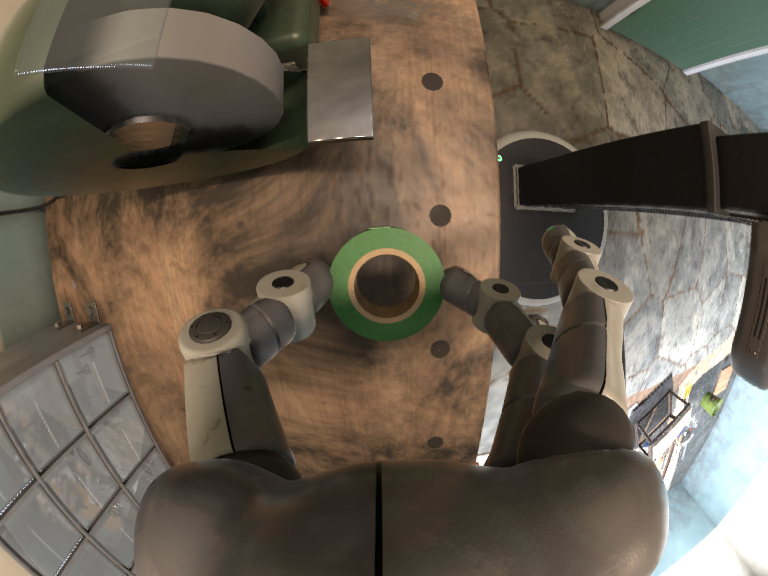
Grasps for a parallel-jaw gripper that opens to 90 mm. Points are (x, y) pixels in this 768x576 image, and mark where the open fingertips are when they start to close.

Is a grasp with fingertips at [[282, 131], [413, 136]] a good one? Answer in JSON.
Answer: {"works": true}

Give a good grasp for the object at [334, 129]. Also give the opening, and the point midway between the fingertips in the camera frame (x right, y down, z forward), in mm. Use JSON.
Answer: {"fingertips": [[300, 110], [393, 104]], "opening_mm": 55, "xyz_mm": [-22, -107, 149]}

